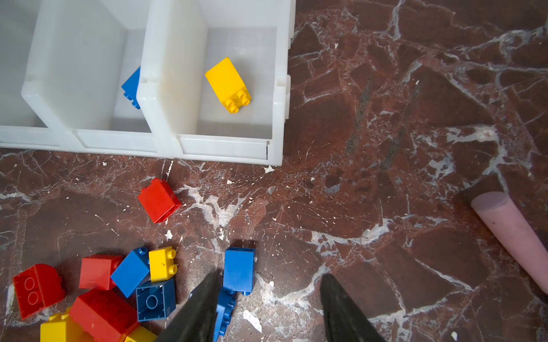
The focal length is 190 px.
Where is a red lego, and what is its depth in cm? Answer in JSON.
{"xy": [158, 200], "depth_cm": 22.5}
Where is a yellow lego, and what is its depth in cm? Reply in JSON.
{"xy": [223, 77], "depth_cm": 21.1}
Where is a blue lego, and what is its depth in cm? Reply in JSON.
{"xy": [132, 272], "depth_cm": 21.9}
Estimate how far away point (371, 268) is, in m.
0.206
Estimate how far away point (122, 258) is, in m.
0.238
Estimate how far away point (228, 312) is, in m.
0.192
